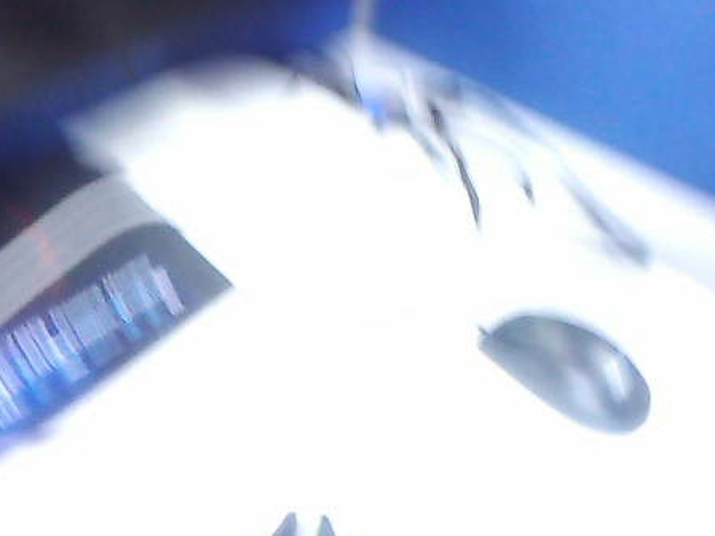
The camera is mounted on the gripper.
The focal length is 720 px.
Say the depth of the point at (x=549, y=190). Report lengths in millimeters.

627 mm.

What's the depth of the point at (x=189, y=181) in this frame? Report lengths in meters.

0.501 m.

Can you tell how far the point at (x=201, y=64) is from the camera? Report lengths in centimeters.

60.6 cm.

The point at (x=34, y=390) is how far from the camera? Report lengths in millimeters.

367 mm.

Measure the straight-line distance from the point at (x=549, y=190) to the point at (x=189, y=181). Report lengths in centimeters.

31.1 cm.

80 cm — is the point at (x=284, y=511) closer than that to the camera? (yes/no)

Yes.

